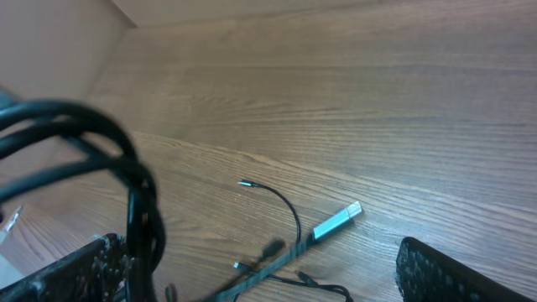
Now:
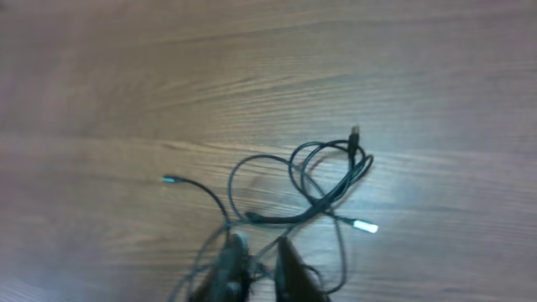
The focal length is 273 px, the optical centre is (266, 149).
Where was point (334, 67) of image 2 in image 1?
[421, 108]
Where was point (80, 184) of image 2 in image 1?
[166, 178]
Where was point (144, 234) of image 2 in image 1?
[214, 233]
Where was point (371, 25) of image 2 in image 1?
[466, 73]
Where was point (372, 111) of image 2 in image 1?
[459, 156]
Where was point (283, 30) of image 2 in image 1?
[372, 68]
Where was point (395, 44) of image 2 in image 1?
[492, 93]
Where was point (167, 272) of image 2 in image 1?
[229, 272]
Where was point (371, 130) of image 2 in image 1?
[455, 175]
